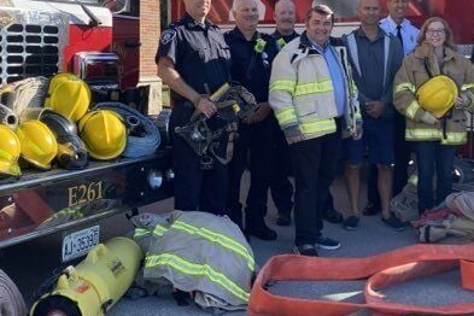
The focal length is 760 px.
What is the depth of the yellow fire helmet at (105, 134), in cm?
431.2
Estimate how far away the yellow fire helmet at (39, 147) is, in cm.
387.5
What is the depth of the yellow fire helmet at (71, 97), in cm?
439.1
